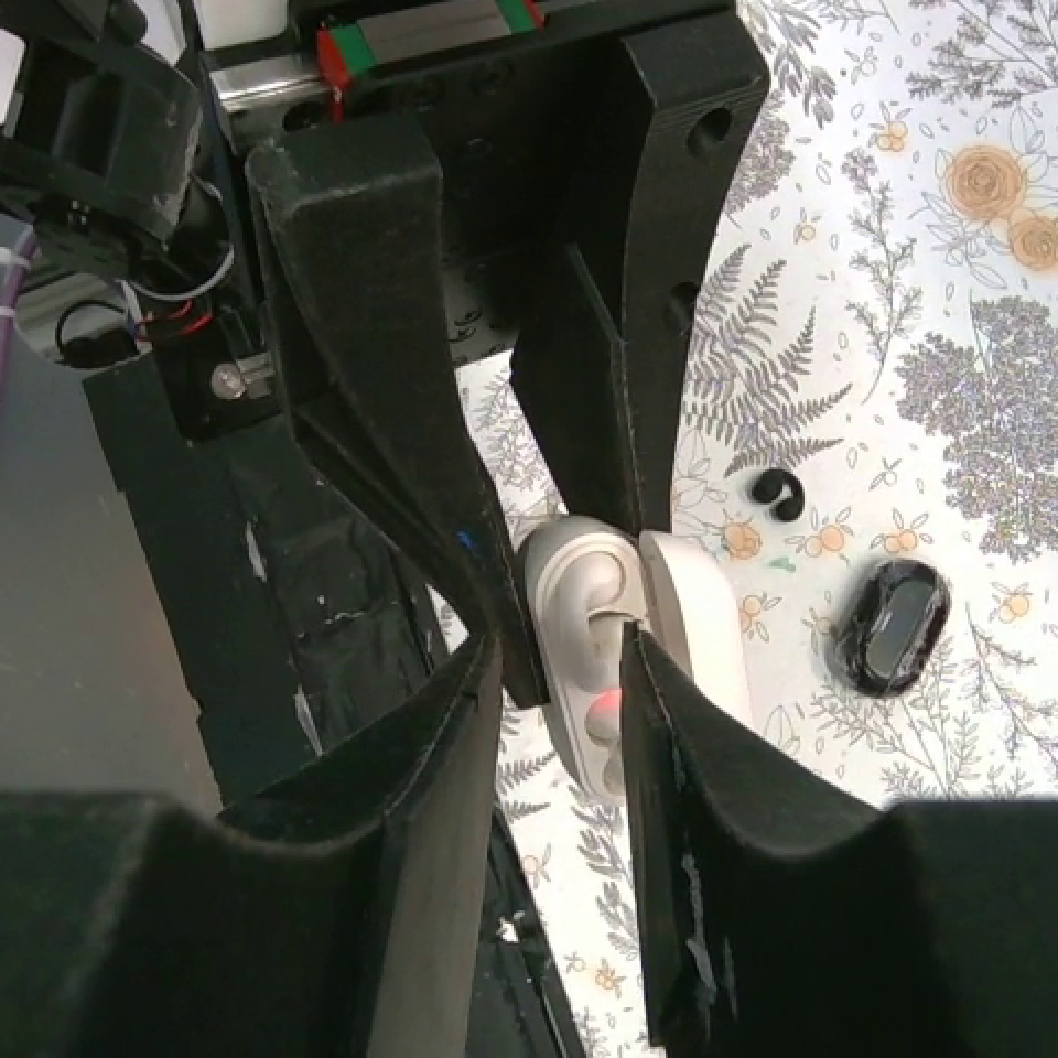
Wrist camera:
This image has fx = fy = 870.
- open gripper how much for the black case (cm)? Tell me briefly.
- Around 4.2 cm, I'd say.
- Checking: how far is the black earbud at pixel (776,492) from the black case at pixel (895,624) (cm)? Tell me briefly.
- Estimated: 8.2 cm.
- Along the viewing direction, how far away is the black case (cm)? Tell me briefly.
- 39.5 cm or so.
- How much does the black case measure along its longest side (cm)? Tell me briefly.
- around 6.6 cm
